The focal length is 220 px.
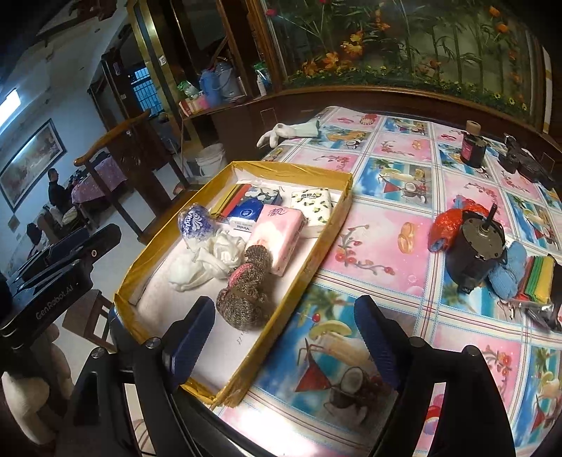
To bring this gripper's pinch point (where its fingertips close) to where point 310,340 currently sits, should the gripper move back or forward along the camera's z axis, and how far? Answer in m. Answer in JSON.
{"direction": "forward", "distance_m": 0.063}

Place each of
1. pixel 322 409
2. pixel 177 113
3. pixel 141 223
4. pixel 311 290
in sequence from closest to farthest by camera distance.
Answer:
pixel 322 409 < pixel 311 290 < pixel 177 113 < pixel 141 223

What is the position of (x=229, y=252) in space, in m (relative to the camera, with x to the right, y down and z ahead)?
(-0.061, 0.012, 0.234)

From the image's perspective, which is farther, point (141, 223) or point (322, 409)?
point (141, 223)

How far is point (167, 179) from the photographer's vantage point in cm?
253.3

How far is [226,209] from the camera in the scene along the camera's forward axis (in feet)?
1.052

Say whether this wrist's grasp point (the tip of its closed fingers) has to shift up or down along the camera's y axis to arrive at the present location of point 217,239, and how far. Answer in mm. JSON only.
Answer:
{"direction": "up", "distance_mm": 38}

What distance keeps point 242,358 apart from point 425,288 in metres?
0.203

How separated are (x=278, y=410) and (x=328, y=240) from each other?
186mm

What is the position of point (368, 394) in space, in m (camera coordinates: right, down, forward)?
(0.073, 0.132, 0.142)

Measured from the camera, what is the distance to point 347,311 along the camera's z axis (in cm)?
20.3

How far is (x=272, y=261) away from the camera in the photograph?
23.0 centimetres

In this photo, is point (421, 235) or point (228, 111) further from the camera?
point (228, 111)

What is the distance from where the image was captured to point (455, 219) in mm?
198

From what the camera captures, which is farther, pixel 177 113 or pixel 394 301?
pixel 177 113

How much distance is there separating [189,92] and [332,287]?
2.136 metres

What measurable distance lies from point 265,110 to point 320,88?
43.7 cm

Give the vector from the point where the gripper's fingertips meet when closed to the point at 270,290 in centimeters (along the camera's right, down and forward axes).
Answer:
(-1.7, 1.8, 10.7)

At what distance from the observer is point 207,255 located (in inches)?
9.23

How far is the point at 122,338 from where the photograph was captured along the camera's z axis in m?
0.221

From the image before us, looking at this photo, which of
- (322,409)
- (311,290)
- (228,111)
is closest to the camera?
(322,409)

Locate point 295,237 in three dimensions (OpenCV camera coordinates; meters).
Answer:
(0.013, -0.004, 0.244)

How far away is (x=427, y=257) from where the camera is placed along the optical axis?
0.709ft

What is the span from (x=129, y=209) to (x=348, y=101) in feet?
9.731

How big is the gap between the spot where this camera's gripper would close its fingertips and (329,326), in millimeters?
93

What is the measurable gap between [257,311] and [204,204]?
0.242 m

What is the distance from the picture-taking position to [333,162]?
0.395m
